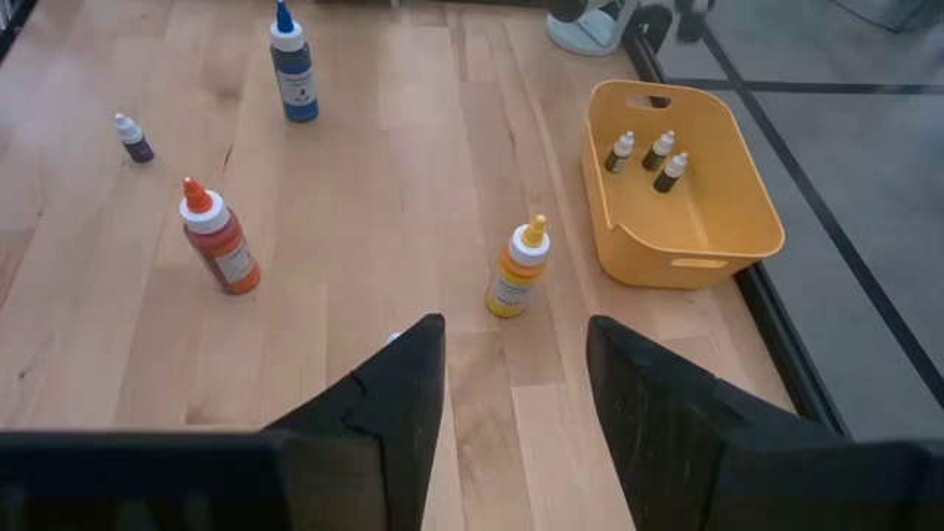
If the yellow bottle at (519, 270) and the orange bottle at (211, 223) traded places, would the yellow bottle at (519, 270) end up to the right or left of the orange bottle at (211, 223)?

left

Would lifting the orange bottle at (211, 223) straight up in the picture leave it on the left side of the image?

yes

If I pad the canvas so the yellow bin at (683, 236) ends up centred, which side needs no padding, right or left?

left

